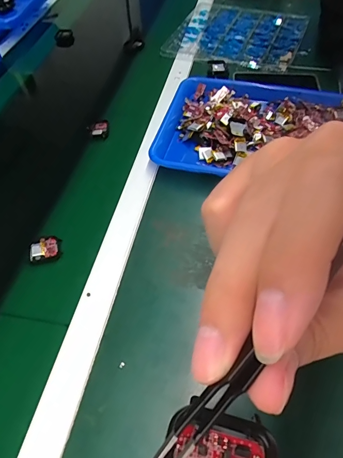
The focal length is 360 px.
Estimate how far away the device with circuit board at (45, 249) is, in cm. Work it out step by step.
Opposite edges: (29, 250), (61, 250)
Physical span ~ 4.3 cm
Apparent span = 61 - 29 = 32 px
Depth = focal length * physical span / apparent span = 360 * 4.3 / 32 = 48.4 cm
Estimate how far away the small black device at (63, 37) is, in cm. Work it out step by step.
Opposite edges: (54, 38), (74, 38)
Physical span ~ 4.9 cm
Apparent span = 74 - 54 = 20 px
Depth = focal length * physical span / apparent span = 360 * 4.9 / 20 = 88.2 cm
